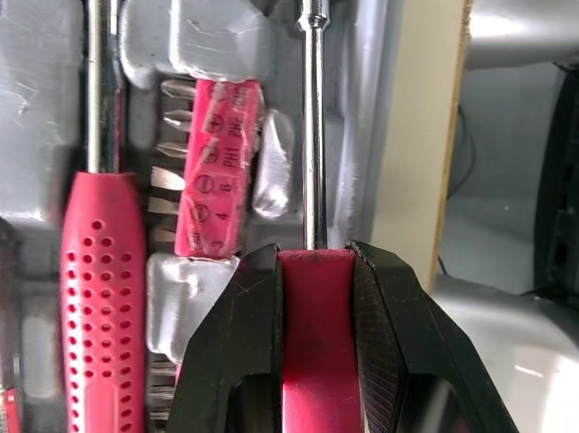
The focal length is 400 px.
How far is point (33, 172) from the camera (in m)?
0.103
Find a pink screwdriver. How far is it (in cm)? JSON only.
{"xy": [104, 235], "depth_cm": 10.4}
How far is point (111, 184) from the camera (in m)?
0.104
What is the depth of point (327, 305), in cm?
8.4
